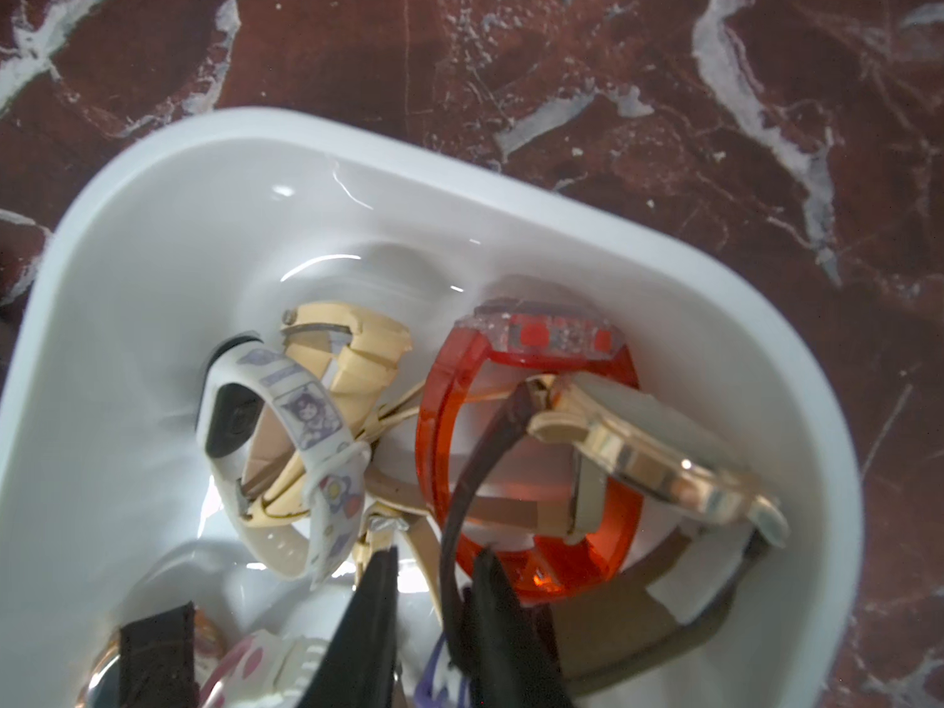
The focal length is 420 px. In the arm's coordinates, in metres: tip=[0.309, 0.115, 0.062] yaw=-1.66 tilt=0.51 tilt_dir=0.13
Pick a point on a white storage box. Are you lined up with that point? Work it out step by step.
White storage box: pixel (54, 351)
Where the gripper would land: (432, 571)
Gap right in the picture ≈ -0.086 m
Gap up in the picture ≈ 0.045 m
Picture right, in the arm's axes = (cos(yaw), sin(yaw)) = (cos(-1.66), sin(-1.66)) = (-0.089, -0.996)
Picture up, in the arm's axes = (-sin(yaw), cos(yaw)) = (0.996, -0.089)
Move = gap right · picture right + gap up · picture up = -0.086 · (-0.089, -0.996) + 0.045 · (0.996, -0.089) = (0.052, 0.082) m
New position = tip + move = (0.309, 0.115) + (0.052, 0.082) = (0.361, 0.197) m
Distance to move = √(0.052² + 0.082²) = 0.097 m
Lined up (within 0.02 m)? 0.097 ≥ 0.02, so no
